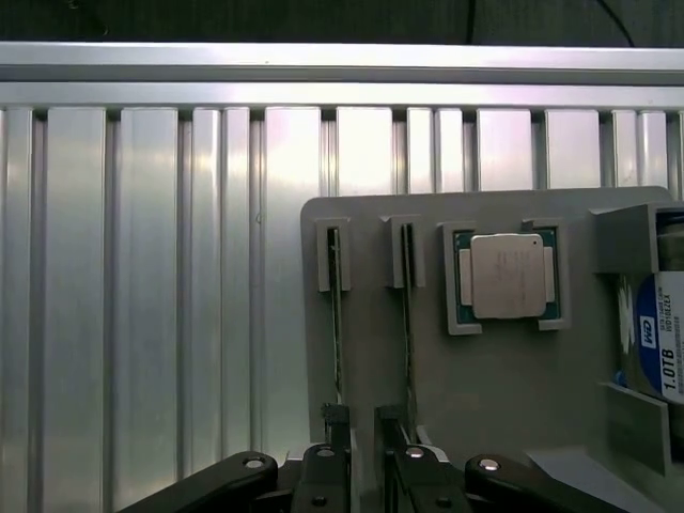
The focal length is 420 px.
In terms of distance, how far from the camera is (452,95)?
0.24 meters

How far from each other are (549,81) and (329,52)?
0.13 metres

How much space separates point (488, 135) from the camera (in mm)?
239

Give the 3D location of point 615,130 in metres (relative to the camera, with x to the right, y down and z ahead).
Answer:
(0.159, -0.076, 0.241)

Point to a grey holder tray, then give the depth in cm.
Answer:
[481, 429], 22.4 cm

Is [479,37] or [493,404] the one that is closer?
[493,404]

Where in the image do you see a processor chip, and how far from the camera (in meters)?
(508, 276), 0.213 meters

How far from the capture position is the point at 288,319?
229mm

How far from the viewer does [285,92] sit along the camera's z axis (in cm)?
23.8

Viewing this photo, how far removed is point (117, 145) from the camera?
23.6 centimetres

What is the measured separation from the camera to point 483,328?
0.23 m

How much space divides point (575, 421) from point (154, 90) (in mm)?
296

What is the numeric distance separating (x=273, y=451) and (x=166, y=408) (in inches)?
2.48

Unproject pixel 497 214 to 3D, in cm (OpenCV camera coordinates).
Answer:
(8.5, -2.6, 22.9)

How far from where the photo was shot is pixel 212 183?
23.6 centimetres

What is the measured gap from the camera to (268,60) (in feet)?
0.78

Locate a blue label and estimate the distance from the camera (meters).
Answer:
(662, 337), 0.193 meters

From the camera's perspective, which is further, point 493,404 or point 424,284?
point 493,404

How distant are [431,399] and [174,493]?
16.1 centimetres

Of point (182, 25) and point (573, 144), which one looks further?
point (182, 25)
